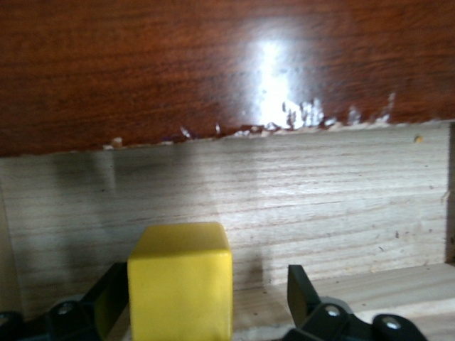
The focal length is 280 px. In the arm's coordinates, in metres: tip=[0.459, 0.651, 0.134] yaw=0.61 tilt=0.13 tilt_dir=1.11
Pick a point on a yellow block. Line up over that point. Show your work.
Yellow block: at (180, 280)
Going straight down, the gripper lands at: (211, 271)
Error right in the image: about -0.016 m
Error up in the image: about 0.010 m, ignoring height (the point only appears below the landing spot because of the viewpoint)
Image right, in the arm's axes = (cos(yaw), sin(yaw)) = (cos(0.61), sin(0.61)) = (0.820, 0.573)
Image up, in the arm's axes = (-sin(yaw), cos(yaw)) = (-0.573, 0.820)
Move = error right * image right + error up * image up = -0.016 * (0.820, 0.573) + 0.010 * (-0.573, 0.820) = (-0.019, -0.001) m
Target = tip + move = (0.459, 0.651) + (-0.019, -0.001) = (0.440, 0.650) m
Length of the move = sqrt((-0.019)^2 + (-0.001)^2) = 0.019 m
Lined up before the move (within 0.02 m)? 0.019 < 0.02, so yes
